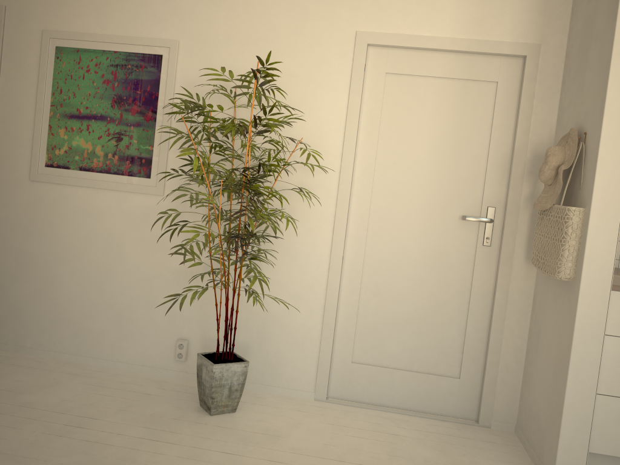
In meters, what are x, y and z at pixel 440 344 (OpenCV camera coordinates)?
(0.71, 0.63, 2.92)

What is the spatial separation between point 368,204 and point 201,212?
0.94 m

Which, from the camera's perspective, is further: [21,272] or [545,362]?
[21,272]

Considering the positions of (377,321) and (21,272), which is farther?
(21,272)

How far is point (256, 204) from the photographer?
2.54m

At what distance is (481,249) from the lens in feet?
9.43

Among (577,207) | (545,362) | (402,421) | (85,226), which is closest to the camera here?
(577,207)

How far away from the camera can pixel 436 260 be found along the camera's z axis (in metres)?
2.91

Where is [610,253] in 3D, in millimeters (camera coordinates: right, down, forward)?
(1223, 101, 2189)

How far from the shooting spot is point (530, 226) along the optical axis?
2810mm

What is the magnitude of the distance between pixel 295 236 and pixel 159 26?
1412 mm

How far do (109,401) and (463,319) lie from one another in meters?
1.87

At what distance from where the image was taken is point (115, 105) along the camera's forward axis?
3.07 metres

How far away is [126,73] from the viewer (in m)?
3.05

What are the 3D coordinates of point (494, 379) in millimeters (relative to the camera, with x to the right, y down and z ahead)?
(979, 804, 2850)

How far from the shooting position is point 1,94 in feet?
10.4

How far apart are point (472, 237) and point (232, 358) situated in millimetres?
1413

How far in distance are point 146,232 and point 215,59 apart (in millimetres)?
1054

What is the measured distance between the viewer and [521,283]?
283 centimetres

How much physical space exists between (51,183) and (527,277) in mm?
2728

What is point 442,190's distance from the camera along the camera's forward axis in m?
2.90

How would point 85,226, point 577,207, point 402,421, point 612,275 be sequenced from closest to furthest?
point 612,275 < point 577,207 < point 402,421 < point 85,226
